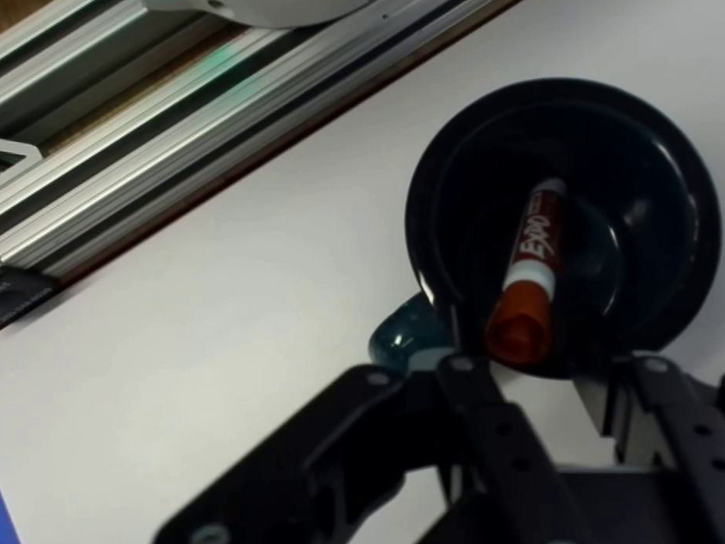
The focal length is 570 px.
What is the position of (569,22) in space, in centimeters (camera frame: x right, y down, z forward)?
(11.0, -13.2, 29.4)

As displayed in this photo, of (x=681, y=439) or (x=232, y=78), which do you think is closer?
(x=681, y=439)

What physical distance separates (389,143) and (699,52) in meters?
0.165

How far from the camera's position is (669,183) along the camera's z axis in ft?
0.608

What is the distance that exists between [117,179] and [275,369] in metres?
0.117

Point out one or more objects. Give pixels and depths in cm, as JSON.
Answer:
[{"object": "red marker", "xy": [536, 234], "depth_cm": 20.6}]

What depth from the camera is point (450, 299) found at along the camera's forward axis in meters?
0.187

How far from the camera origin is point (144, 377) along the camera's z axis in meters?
0.302

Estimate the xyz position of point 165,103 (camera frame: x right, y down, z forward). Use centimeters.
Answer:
(-9.3, -8.1, 28.5)

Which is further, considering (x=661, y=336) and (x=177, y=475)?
(x=177, y=475)

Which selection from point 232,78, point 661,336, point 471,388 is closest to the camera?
point 471,388

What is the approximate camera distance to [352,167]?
302mm

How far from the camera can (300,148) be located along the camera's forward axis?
30.9cm

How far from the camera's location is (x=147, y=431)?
296 mm

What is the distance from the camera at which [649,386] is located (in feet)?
0.367

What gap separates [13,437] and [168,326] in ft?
0.315

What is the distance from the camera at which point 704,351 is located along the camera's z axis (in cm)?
25.0

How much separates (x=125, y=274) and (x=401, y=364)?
0.179 metres
